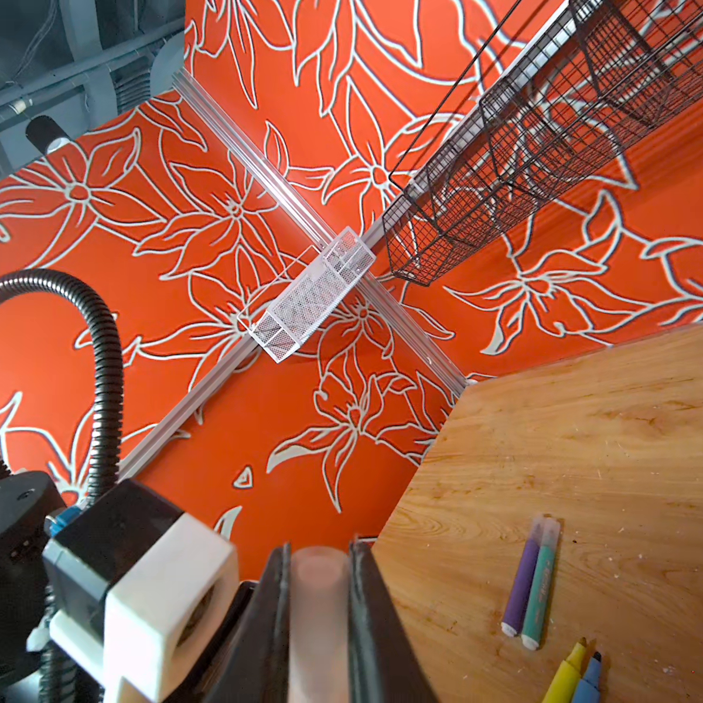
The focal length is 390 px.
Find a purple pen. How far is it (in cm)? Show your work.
Position in the image: (521, 578)
Edges: (509, 636), (534, 522)
Size in pixels = sqrt((534 - 509)^2 + (636 - 522)^2) = 117 px
True size: about 12.4 cm
Distance from the camera = focal length * true size / size in pixels = 390 * 12.4 / 117 = 41.3 cm
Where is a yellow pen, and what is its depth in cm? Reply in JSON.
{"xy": [565, 670], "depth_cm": 34.0}
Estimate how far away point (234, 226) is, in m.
0.870
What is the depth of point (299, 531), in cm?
75.3
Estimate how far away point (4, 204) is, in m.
0.714
